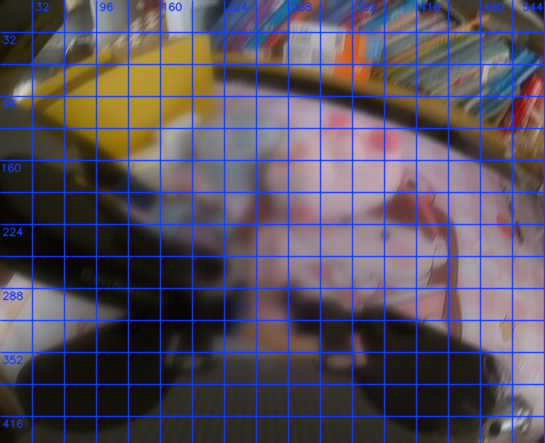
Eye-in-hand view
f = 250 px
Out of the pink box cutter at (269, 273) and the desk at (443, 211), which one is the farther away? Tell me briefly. It would be the desk.
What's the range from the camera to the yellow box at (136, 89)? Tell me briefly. The depth is 7.8 in.
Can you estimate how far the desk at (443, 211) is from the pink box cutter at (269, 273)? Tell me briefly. Somewhere around 7.8 in.
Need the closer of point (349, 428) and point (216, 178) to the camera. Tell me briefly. The nearer one is point (349, 428).
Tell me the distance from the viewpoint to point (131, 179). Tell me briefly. Looks like 6.2 in.
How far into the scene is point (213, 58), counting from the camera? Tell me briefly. Roughly 16.2 in from the viewpoint.
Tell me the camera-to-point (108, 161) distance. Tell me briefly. Around 5.6 in.
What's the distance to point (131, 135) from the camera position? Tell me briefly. About 8.7 in.
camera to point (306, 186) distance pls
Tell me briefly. That's 6.7 in.
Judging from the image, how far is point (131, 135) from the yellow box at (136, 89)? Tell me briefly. About 1.9 in apart.
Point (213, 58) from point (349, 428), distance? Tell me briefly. 21.1 in or so.
